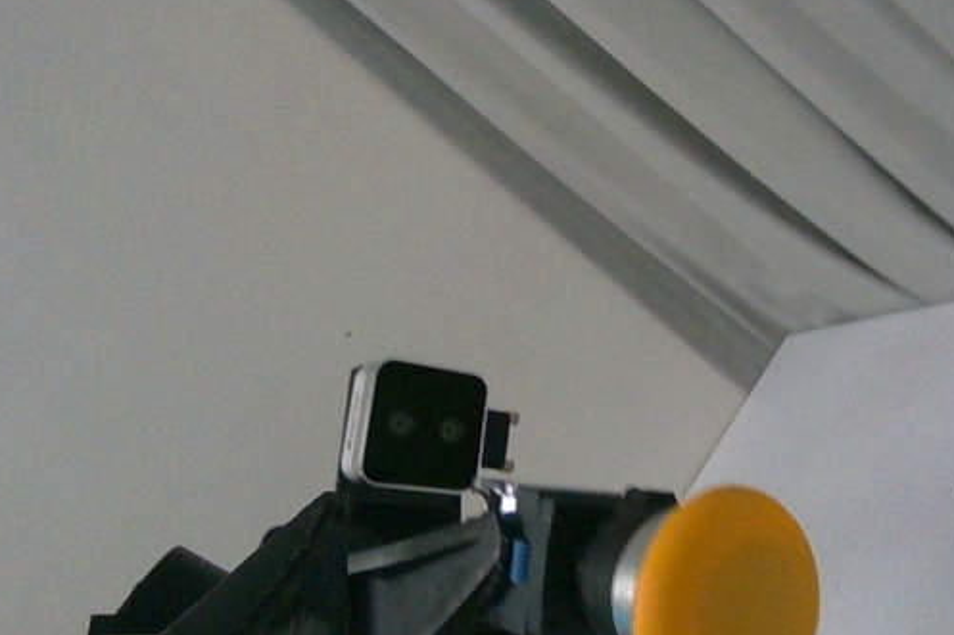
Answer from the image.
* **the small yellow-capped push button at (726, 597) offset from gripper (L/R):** Right by 16 mm.
